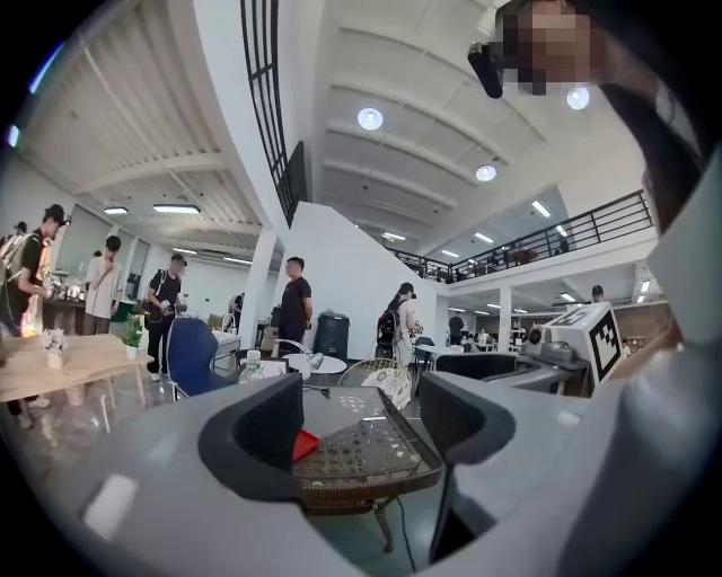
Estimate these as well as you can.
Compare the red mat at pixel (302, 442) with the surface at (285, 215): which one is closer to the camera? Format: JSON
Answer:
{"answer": "red mat at pixel (302, 442)"}
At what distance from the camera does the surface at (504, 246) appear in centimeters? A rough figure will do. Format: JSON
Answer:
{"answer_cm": 421}
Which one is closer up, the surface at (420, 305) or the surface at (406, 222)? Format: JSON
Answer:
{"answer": "surface at (420, 305)"}
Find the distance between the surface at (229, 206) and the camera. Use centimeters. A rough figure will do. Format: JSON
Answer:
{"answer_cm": 251}
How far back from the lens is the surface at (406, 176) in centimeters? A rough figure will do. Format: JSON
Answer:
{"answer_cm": 471}
